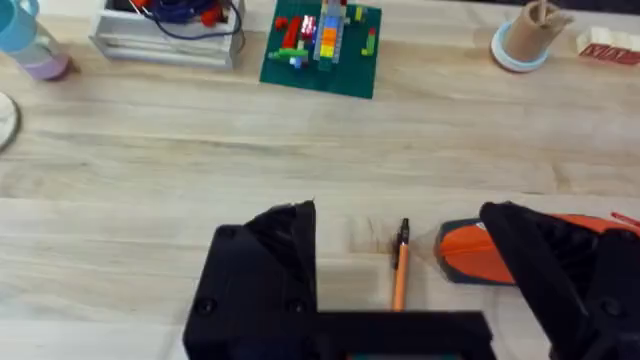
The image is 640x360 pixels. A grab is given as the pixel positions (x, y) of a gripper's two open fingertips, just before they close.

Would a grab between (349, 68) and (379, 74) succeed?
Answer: No

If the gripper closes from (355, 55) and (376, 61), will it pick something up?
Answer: Yes

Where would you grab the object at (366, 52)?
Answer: [[358, 42], [380, 46]]

